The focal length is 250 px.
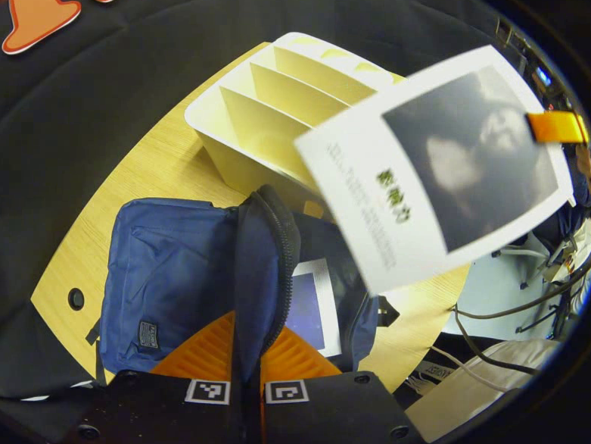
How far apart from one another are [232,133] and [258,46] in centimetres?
48.9

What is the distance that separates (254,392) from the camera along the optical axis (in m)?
0.070

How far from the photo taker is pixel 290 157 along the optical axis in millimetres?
403

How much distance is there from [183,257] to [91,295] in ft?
0.871

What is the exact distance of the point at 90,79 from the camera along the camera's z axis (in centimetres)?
20.7

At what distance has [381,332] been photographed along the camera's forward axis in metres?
0.349

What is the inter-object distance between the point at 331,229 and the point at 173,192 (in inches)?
11.96

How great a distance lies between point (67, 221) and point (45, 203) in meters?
0.097

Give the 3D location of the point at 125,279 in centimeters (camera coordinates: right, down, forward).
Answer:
(-23.7, 9.7, 27.3)

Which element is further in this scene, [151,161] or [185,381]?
[151,161]

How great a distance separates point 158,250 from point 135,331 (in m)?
0.136

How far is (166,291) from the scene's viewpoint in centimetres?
26.9

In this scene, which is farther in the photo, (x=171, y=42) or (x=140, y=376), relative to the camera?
(x=171, y=42)

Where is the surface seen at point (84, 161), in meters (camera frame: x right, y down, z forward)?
(-0.396, -0.137, 0.319)

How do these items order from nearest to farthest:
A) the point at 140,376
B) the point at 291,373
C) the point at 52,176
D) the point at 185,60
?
the point at 140,376 < the point at 291,373 < the point at 52,176 < the point at 185,60

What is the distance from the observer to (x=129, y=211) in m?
0.294

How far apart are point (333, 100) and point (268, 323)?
0.360 meters

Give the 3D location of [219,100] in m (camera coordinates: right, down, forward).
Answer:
(-0.105, -0.211, 0.312)

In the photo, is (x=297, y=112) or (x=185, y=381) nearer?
(x=185, y=381)

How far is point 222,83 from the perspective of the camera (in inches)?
11.62

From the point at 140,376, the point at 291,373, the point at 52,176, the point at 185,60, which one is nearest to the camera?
the point at 140,376

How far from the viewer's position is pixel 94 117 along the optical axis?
0.277 meters

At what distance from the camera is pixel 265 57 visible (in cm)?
34.3
